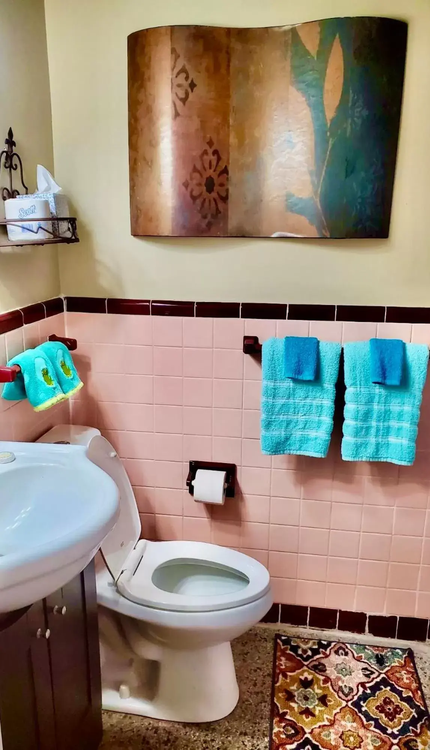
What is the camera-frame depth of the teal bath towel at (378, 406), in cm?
181.0
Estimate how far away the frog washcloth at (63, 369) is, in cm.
174.5
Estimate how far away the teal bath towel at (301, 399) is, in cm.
185.2
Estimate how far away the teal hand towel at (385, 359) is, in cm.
176.0
